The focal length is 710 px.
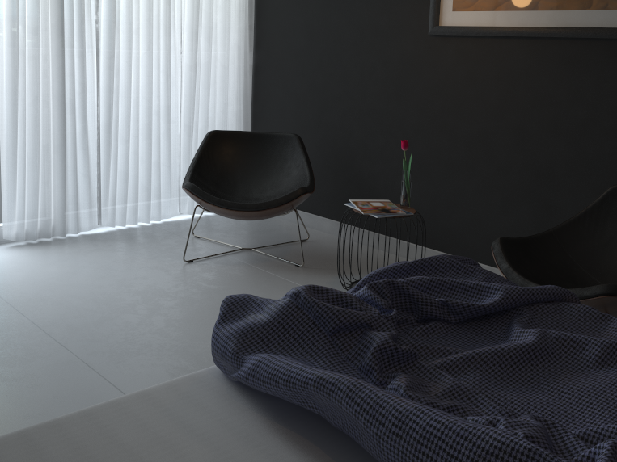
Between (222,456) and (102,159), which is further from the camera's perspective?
(102,159)

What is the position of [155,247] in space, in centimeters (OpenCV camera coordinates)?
(-93, 10, 436)

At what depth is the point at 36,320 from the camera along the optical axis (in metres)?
3.20

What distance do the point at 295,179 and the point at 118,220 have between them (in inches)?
49.4

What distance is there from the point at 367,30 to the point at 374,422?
3.38 meters

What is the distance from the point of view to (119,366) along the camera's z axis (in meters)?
2.81

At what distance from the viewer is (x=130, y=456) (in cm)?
146

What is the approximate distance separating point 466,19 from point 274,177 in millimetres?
1514

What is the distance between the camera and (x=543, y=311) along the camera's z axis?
76.4 inches

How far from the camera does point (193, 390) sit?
5.67ft

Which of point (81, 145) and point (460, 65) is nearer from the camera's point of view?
point (460, 65)

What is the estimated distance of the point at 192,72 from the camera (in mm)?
4803

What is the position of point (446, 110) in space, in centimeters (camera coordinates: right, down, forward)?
(78, -68, 399)

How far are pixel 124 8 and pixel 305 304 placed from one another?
331 centimetres

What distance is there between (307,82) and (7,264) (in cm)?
220

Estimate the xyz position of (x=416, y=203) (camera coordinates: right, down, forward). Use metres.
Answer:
(0.64, -0.17, 4.25)

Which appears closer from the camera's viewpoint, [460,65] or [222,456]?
[222,456]

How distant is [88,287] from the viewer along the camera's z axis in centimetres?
363

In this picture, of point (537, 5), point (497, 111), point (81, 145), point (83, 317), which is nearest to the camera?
point (83, 317)

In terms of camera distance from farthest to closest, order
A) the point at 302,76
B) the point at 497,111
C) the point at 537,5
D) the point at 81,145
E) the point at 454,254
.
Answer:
the point at 302,76 → the point at 81,145 → the point at 454,254 → the point at 497,111 → the point at 537,5

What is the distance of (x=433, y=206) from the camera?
416 cm

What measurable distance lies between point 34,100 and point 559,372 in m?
3.46

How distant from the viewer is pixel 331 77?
4.60 m
